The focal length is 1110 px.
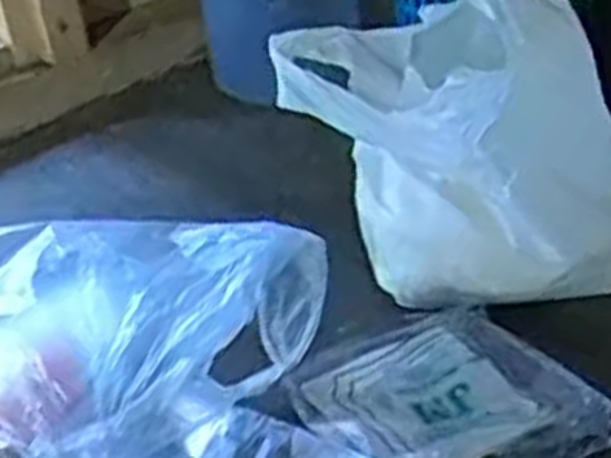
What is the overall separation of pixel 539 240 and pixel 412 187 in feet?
0.280

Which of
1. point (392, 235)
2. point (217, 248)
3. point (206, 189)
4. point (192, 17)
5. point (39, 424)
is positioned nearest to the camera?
point (39, 424)

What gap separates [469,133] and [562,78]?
0.063 m

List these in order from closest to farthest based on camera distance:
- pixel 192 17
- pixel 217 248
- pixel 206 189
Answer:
pixel 217 248 → pixel 206 189 → pixel 192 17

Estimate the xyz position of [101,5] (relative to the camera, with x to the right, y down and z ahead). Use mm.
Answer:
(-183, -201, 1022)

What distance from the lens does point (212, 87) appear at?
0.997 meters

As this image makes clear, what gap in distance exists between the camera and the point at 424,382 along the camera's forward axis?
2.054ft

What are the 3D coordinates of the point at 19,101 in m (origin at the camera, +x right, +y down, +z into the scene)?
(-0.239, -0.107, 0.954)

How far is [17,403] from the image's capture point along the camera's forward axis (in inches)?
22.26

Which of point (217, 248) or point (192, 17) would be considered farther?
point (192, 17)

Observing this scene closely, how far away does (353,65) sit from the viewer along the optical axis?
0.739 meters

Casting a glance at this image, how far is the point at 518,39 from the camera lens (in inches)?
24.69

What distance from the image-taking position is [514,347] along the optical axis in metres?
0.643

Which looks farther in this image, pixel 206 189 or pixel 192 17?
pixel 192 17

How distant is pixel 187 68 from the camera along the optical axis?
994mm

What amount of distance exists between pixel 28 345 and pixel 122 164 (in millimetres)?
341

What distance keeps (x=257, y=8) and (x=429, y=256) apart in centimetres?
33.7

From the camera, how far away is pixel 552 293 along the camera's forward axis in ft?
2.281

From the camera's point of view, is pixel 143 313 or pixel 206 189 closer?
pixel 143 313

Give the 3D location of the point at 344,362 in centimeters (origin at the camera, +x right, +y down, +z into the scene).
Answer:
(2.2, 7.7, 64.2)

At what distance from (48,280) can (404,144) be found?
0.227 metres

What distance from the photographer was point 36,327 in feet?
1.943

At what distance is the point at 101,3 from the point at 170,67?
100 mm
